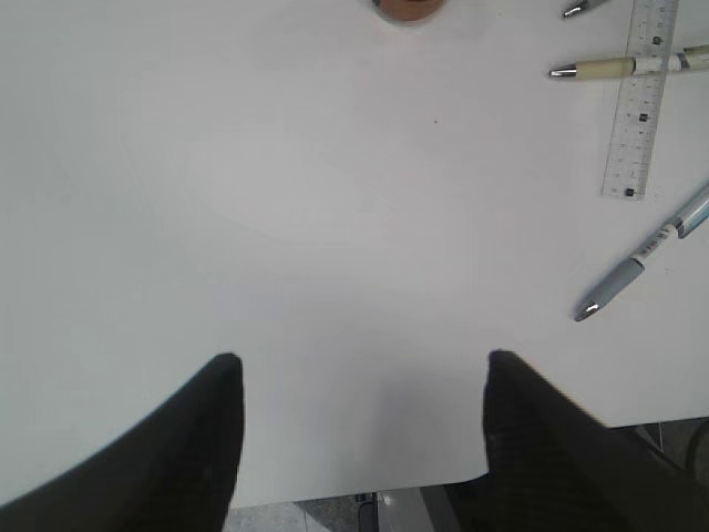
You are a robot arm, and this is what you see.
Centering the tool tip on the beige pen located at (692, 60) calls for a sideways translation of 219 mm to the right.
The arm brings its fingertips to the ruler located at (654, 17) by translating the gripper 195 mm to the right, 85 mm up and 298 mm forward.
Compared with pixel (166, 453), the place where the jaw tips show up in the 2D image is higher.
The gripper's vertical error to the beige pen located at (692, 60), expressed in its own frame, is 58 mm up.
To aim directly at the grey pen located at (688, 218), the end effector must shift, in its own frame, down.
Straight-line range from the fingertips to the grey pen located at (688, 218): 328 mm.
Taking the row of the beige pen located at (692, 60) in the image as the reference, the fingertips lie below it.
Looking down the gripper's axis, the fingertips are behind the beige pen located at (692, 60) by 285 mm.
